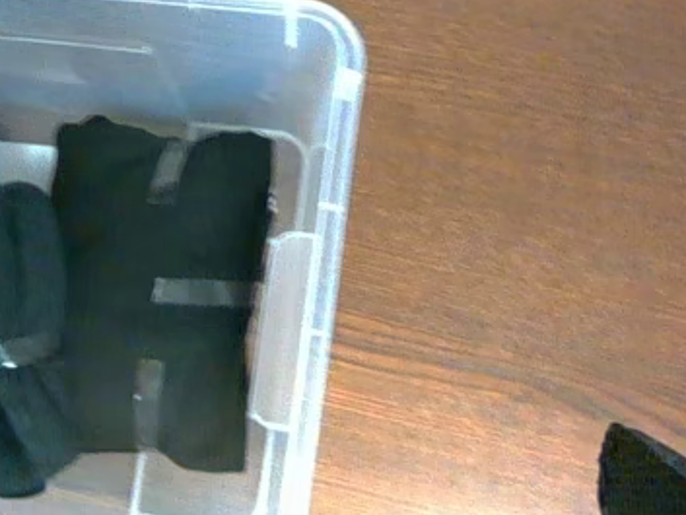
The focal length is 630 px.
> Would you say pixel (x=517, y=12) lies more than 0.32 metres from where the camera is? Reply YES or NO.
YES
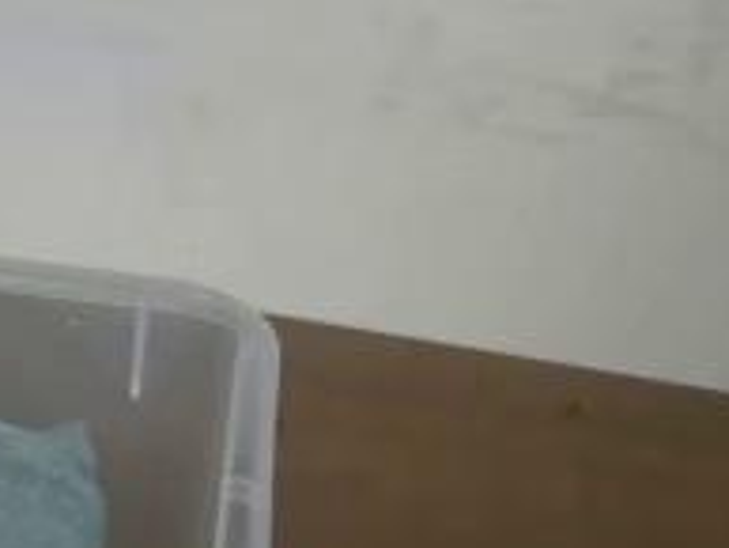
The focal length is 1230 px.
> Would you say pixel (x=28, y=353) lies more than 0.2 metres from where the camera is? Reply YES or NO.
YES
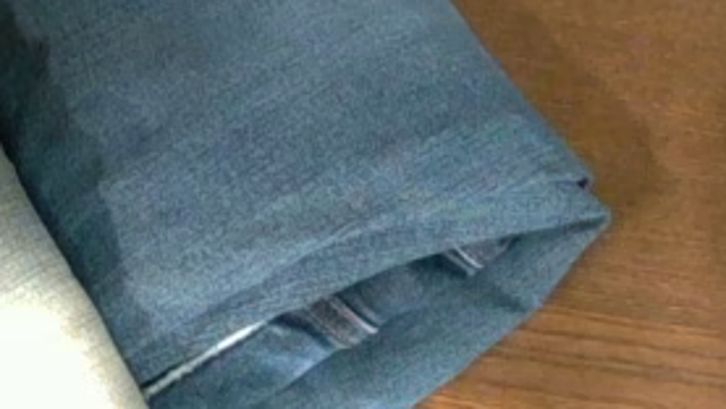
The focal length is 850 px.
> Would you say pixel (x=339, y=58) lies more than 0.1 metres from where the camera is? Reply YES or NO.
YES
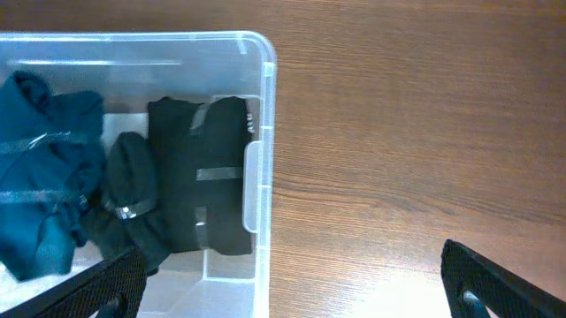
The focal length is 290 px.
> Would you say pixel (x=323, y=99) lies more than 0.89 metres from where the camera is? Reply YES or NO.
NO
